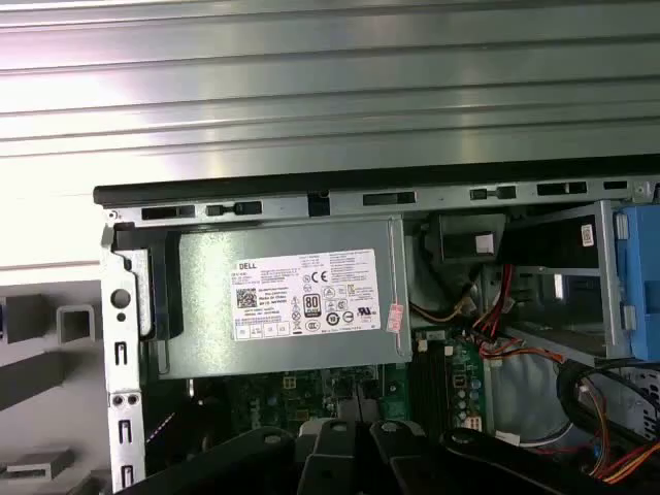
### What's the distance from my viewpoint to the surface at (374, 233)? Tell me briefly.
Roughly 21.6 cm.

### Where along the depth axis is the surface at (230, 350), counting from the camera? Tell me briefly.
21.3 cm.

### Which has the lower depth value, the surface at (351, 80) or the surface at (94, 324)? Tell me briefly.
The surface at (94, 324) is closer to the camera.

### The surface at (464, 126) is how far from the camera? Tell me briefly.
That's 37.7 cm.

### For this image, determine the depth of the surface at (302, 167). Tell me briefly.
It's 37.2 cm away.

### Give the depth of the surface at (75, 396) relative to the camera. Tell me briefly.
Maybe 35.7 cm.

